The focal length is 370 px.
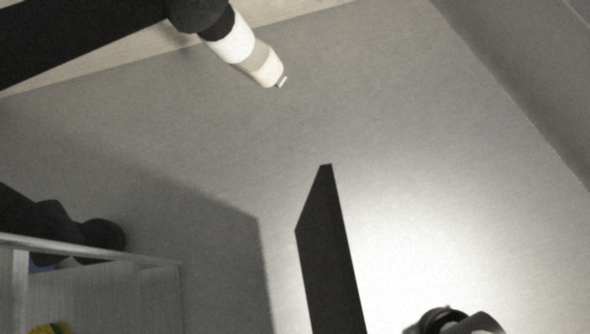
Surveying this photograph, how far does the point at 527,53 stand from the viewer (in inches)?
8.73

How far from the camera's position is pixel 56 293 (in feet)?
1.398

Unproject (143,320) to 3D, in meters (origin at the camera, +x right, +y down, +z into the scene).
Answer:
(-0.251, 0.255, 0.615)

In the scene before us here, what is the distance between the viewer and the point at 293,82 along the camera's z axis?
2.532 ft

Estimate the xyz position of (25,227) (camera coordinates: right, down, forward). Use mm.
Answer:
(-299, 67, 410)

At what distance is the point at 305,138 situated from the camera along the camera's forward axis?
0.737 meters

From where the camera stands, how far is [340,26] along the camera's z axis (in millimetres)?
817

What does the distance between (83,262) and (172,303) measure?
0.528ft

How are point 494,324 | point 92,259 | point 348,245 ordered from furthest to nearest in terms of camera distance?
point 92,259, point 494,324, point 348,245

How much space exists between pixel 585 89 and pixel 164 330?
2.088 ft

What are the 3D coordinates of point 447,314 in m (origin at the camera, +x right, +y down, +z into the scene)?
(0.256, 0.247, 0.623)

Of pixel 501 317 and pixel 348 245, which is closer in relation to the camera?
pixel 348 245

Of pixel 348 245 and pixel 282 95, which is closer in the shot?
pixel 348 245

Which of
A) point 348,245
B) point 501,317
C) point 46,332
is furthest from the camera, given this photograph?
point 501,317

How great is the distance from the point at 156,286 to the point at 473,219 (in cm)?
59.1

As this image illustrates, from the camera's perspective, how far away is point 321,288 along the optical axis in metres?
0.347

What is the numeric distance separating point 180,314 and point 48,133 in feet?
1.416

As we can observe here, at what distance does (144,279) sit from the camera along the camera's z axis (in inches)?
24.93

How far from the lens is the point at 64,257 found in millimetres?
514

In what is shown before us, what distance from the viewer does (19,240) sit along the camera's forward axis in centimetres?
23.7

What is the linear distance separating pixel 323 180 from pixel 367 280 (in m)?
0.476

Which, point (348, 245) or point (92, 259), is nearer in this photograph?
point (348, 245)

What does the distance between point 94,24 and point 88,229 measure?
39.0 cm
